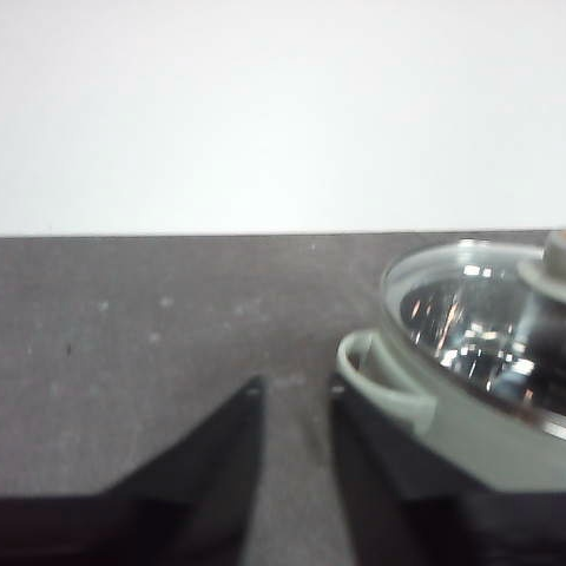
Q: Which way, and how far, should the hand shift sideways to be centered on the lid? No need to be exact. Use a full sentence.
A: The left/right displacement of the lid relative to the tool tip is 18 centimeters to the right.
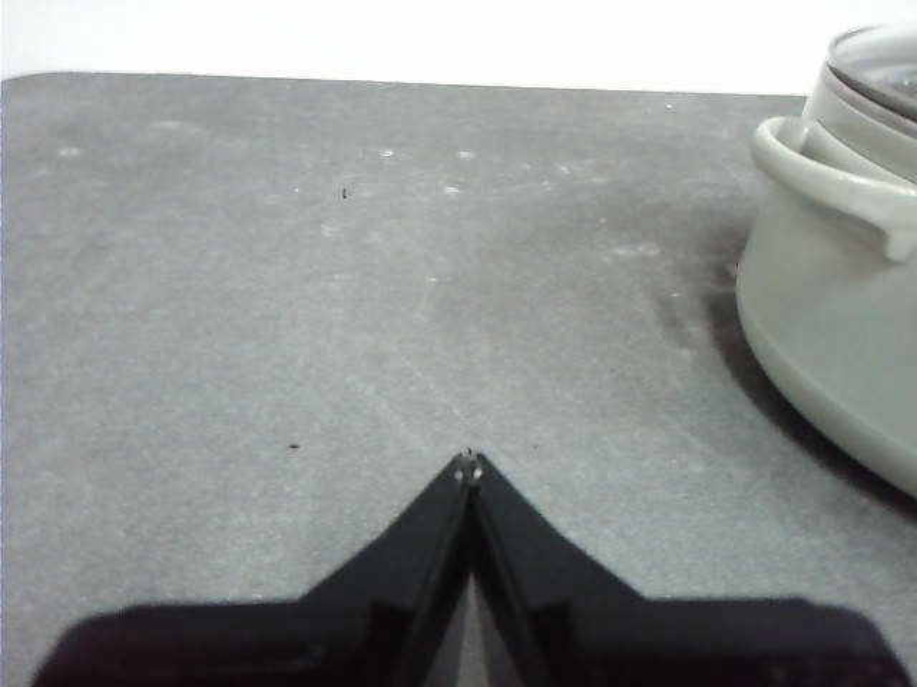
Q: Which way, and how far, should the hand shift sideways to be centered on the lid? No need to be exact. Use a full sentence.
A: The left/right displacement of the lid relative to the tool tip is 19 centimeters to the right.
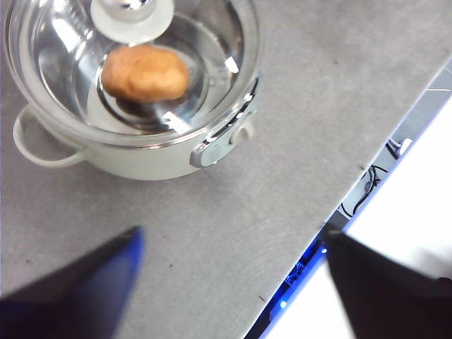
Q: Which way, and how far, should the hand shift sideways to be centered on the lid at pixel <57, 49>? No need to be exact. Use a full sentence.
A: The left/right displacement of the lid at pixel <57, 49> relative to the tool tip is 18 centimeters to the left.
